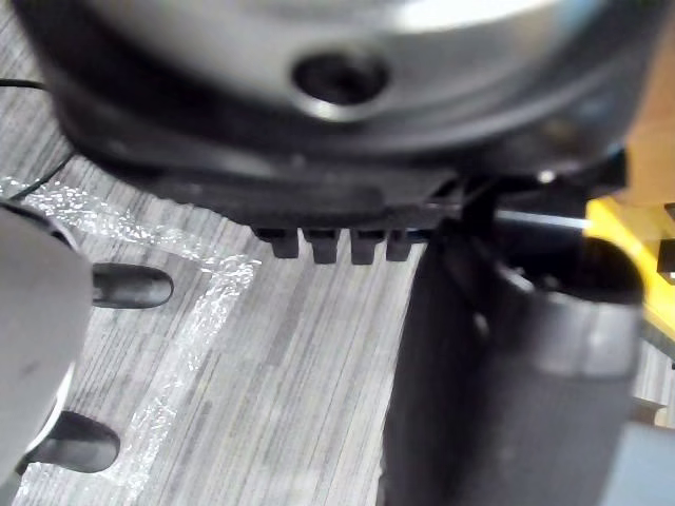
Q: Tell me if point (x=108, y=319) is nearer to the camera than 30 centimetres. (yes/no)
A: no
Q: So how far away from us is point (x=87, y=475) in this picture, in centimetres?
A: 49.0 centimetres
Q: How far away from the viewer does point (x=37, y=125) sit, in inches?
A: 19.3 inches
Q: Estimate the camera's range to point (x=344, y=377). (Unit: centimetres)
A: 68.7 centimetres
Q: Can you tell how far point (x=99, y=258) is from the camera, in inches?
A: 20.6 inches
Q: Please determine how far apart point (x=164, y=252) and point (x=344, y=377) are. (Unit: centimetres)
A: 43.6 centimetres
